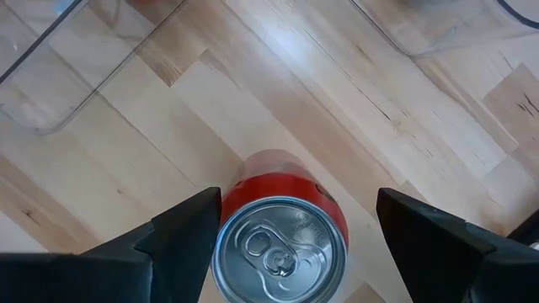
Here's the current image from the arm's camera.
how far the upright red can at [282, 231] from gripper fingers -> ~14 mm
